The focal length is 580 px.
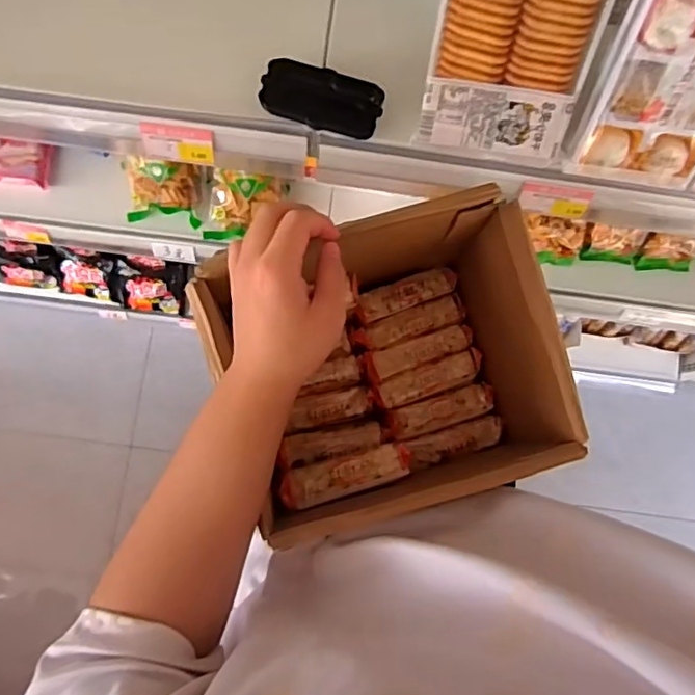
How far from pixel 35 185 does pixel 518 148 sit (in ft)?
2.524

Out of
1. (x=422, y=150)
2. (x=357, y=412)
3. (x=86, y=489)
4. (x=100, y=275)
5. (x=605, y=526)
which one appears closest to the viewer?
(x=605, y=526)

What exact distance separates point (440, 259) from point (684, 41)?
27.9 centimetres

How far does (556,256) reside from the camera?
0.921 metres

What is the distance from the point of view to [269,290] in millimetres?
396

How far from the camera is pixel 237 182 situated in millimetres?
901

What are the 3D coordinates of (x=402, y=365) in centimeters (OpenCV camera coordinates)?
(6.0, 1.9, 62.5)

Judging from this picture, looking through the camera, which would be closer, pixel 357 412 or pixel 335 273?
pixel 335 273

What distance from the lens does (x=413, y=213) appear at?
0.524 metres

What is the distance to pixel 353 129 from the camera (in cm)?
54.1

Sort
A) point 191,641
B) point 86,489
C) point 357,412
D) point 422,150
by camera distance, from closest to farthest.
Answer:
point 191,641
point 422,150
point 357,412
point 86,489

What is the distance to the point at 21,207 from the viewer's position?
0.946m

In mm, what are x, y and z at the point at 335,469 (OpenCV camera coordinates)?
(-11, 112, 531)

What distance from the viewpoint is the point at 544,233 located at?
35.90 inches

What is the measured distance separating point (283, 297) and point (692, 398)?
1.463m

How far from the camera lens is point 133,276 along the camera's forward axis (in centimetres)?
136.0

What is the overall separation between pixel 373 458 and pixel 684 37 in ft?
1.390

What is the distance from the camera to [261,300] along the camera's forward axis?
40.0 centimetres

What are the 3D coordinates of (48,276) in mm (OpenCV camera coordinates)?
(-703, -166, 1386)

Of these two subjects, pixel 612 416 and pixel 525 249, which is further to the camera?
pixel 612 416

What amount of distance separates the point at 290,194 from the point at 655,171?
0.567 metres

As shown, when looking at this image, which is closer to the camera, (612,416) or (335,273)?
(335,273)

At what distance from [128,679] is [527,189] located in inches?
20.65
